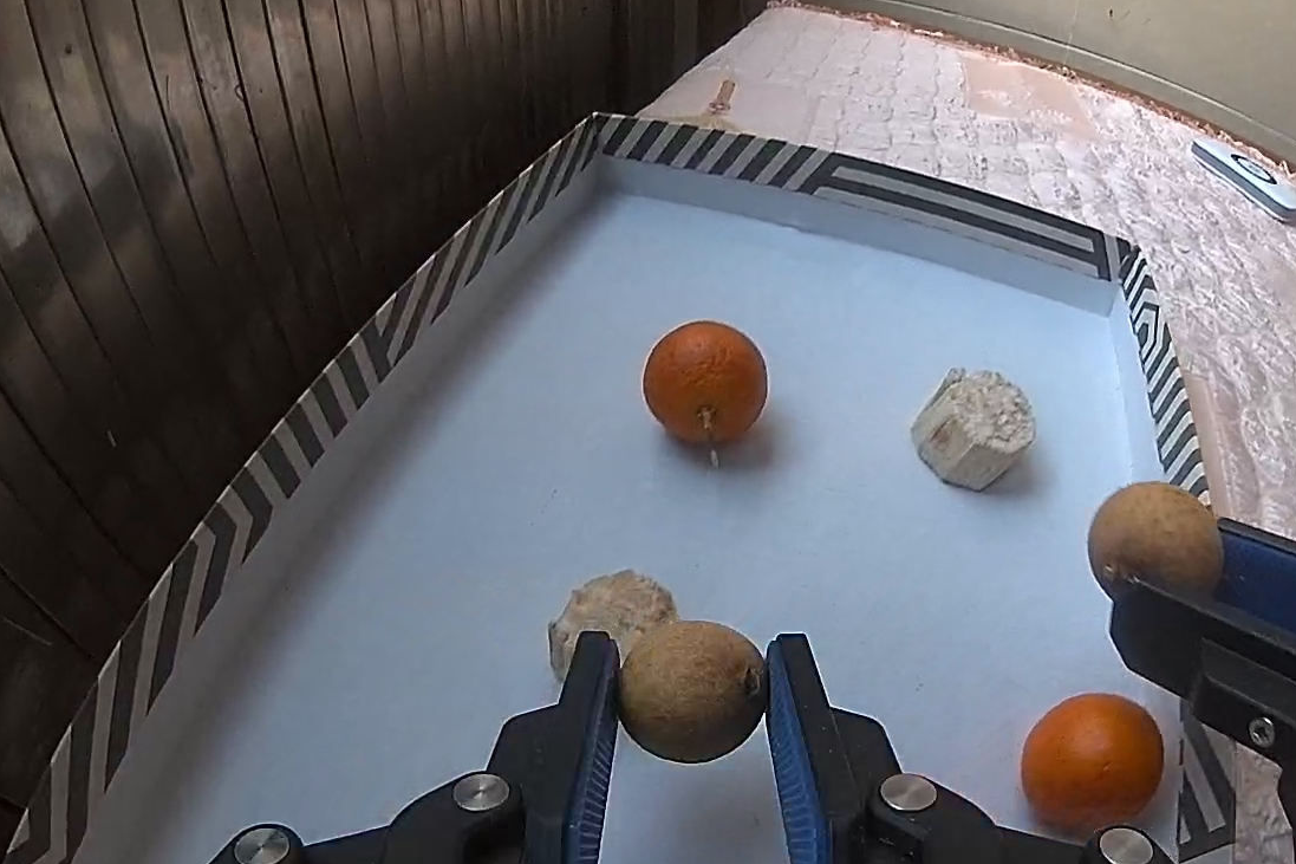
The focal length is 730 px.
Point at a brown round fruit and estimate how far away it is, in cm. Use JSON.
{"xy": [694, 692], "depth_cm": 10.7}
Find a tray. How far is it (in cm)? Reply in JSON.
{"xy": [339, 643], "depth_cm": 15.8}
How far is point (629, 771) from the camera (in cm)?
14.4
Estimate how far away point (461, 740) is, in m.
0.146
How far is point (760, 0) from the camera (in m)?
0.693
